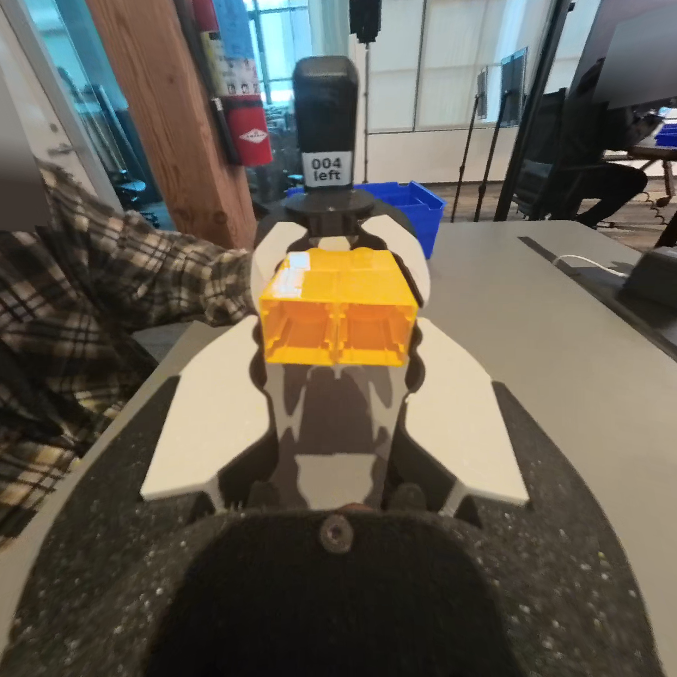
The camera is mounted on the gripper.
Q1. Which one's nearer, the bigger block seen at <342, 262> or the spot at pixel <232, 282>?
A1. the bigger block seen at <342, 262>

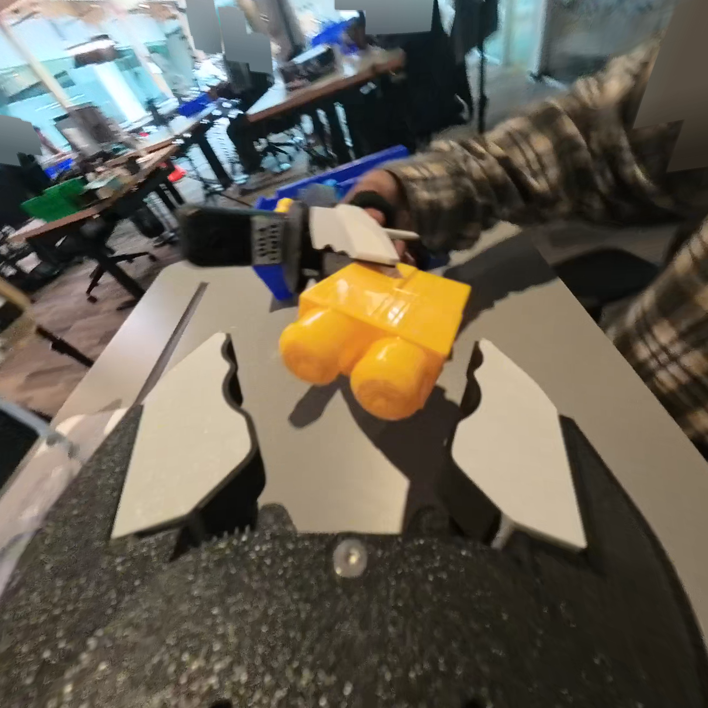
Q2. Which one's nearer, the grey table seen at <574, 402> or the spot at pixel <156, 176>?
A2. the grey table seen at <574, 402>

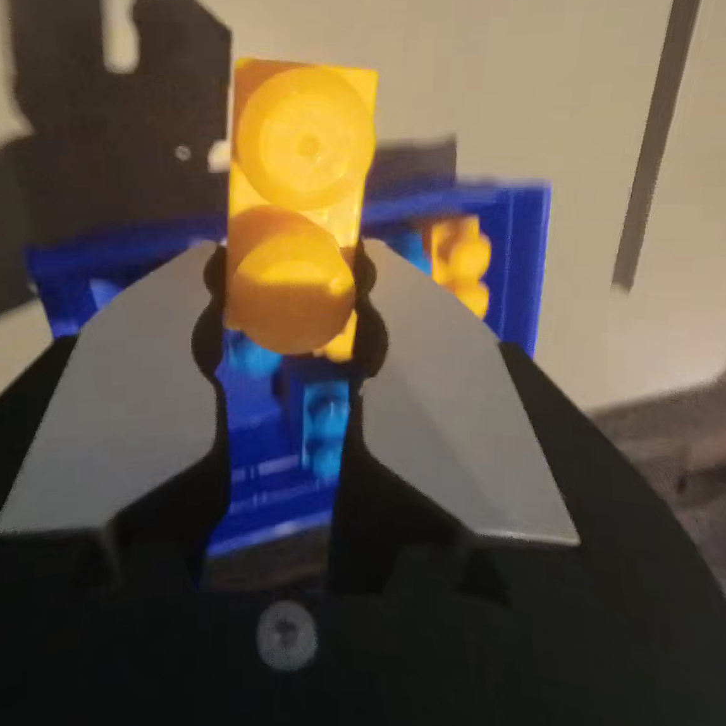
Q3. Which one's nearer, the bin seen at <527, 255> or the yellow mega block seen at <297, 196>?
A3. the yellow mega block

